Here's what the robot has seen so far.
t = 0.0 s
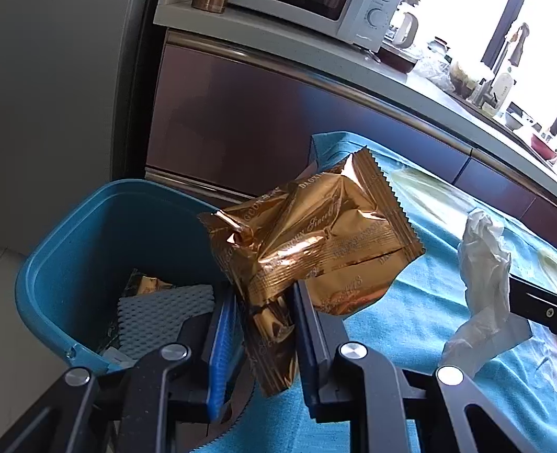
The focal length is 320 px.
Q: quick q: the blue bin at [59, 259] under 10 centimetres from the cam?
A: No.
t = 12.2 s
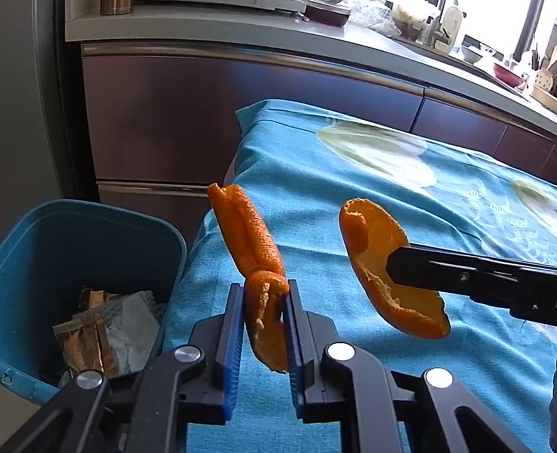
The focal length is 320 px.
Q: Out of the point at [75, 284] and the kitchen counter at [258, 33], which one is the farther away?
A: The kitchen counter at [258, 33].
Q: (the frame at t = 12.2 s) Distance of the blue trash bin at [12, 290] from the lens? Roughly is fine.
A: 23 centimetres.
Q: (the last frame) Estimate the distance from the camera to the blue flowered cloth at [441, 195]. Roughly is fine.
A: 34 centimetres.
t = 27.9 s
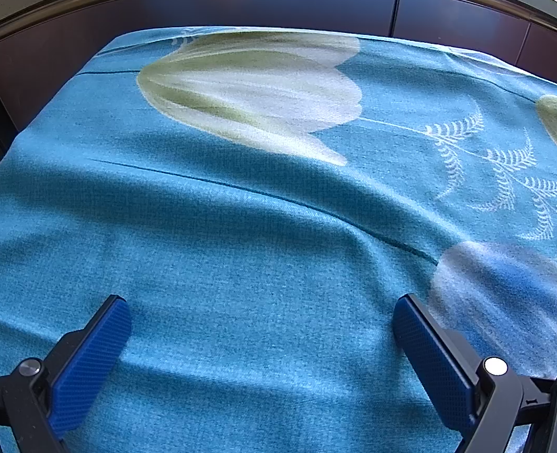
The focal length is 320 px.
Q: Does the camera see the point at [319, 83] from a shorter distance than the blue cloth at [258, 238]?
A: No.
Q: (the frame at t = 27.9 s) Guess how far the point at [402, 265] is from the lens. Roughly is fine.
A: 13 centimetres.
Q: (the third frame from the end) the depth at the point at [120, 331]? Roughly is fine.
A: 32 centimetres.
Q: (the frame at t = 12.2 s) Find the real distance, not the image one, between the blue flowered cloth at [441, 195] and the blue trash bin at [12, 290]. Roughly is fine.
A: 47 centimetres.
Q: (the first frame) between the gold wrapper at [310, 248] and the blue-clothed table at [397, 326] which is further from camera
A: The blue-clothed table.
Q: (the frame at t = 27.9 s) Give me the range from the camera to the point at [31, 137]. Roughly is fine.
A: 16 centimetres.
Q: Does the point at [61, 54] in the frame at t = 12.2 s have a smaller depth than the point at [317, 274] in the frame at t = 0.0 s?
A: No.
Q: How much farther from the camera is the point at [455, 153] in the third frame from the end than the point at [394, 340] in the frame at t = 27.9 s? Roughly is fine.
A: 55 centimetres.
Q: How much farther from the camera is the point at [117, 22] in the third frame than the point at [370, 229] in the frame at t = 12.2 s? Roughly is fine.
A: 20 centimetres.
